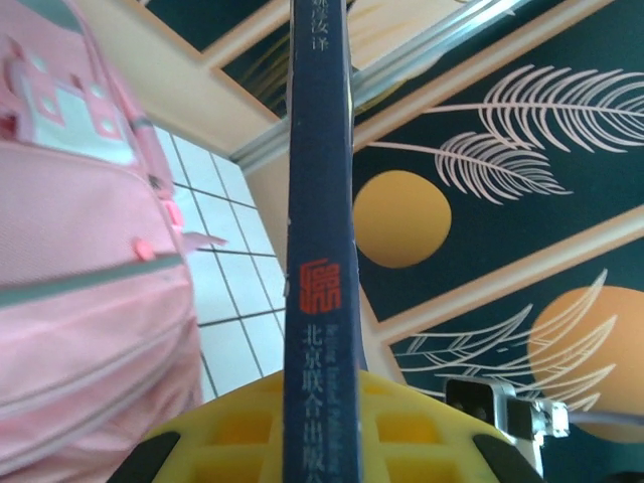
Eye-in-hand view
The surface at (222, 173): more than 200 centimetres from the lens or not? Answer yes or no.
Answer: No.
Report the depth value at the surface at (227, 229). Round it. Answer in a sentence.
Answer: The surface at (227, 229) sits 62 centimetres from the camera.
Checking: how far is the surface at (225, 344) from my camera right now? Round it. Answer in a sentence.
Answer: In this image, the depth of the surface at (225, 344) is roughly 48 centimetres.
Along the viewing direction, how far away is the surface at (143, 68)? Round it. Answer in a sentence.
Answer: Looking through the camera, the surface at (143, 68) is about 51 centimetres away.
